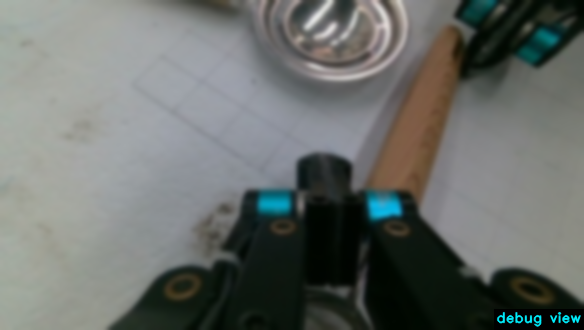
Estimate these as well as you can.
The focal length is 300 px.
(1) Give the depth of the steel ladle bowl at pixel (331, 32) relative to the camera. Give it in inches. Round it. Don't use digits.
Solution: Six inches.
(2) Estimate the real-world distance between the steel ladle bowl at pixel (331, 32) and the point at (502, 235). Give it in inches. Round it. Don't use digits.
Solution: Five inches.
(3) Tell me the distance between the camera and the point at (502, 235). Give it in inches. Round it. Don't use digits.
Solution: Five inches.
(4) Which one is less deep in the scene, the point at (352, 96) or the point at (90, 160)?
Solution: The point at (90, 160).
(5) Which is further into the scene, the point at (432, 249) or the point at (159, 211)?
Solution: The point at (159, 211).
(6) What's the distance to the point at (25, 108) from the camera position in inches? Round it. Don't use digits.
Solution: Five inches.
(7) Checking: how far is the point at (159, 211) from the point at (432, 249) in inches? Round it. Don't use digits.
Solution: Four inches.
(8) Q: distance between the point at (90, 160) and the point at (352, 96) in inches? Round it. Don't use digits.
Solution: Five inches.
